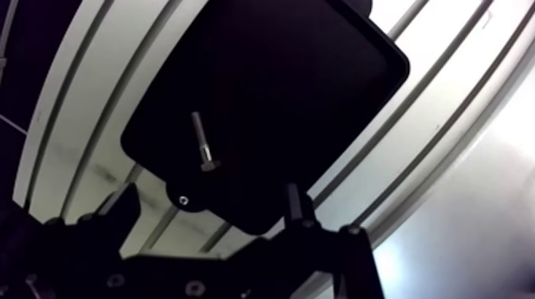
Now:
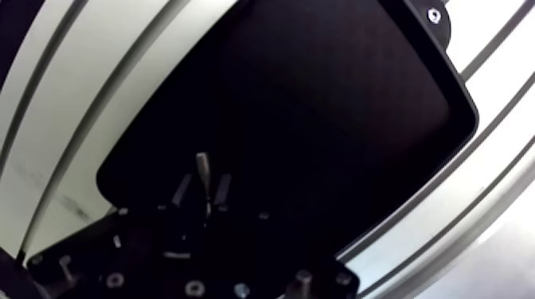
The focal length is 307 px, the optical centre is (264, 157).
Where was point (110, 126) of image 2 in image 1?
[129, 103]
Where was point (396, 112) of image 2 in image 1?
[338, 68]
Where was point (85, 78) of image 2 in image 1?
[109, 70]
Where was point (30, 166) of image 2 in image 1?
[67, 144]
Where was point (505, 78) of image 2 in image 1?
[438, 31]
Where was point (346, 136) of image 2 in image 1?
[301, 90]
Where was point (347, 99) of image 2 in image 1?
[297, 63]
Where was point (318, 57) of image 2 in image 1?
[271, 35]
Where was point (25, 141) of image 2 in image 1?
[63, 125]
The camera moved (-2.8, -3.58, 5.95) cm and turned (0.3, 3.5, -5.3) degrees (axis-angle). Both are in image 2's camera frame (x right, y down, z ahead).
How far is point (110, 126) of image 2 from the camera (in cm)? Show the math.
Same point in image 1: (129, 103)
Lens distortion: too large to triangulate
Depth by eye ≈ 16.8 cm
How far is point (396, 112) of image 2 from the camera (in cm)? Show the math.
Same point in image 1: (338, 68)
Lens distortion: too large to triangulate
Depth by eye ≈ 16.7 cm
